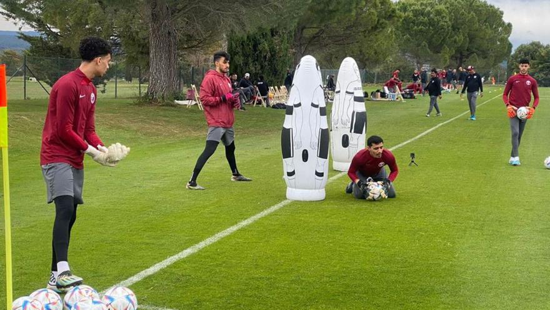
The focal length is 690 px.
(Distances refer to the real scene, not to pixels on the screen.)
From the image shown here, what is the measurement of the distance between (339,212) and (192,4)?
765 inches

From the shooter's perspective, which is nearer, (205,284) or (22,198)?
(205,284)

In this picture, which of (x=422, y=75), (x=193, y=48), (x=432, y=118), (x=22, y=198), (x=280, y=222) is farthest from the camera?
(x=422, y=75)

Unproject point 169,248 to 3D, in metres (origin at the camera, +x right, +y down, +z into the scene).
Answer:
(-1.14, 1.02, 7.45)

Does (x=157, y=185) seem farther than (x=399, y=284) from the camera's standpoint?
Yes

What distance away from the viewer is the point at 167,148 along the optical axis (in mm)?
18500

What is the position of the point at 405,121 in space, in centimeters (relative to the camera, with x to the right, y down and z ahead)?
(508, -128, 2664)

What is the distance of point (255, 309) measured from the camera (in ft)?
18.3

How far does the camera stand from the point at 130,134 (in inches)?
841

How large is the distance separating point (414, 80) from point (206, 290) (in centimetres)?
4769

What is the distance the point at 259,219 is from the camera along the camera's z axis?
8.95 m

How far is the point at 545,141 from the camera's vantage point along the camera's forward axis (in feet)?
64.8

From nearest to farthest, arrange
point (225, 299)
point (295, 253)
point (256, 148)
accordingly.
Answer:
point (225, 299)
point (295, 253)
point (256, 148)

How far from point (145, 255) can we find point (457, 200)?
206 inches

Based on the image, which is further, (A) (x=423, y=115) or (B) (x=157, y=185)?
(A) (x=423, y=115)

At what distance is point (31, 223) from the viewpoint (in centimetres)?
880

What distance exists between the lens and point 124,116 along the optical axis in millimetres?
24750

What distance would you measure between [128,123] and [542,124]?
50.8ft

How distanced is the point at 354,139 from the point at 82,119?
25.8ft

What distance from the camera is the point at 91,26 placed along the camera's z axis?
3584 cm

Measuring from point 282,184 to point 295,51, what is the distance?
38007mm

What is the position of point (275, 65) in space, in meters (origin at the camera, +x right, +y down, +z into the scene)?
(0.05, -5.09, 39.09)

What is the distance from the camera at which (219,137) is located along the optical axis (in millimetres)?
10961
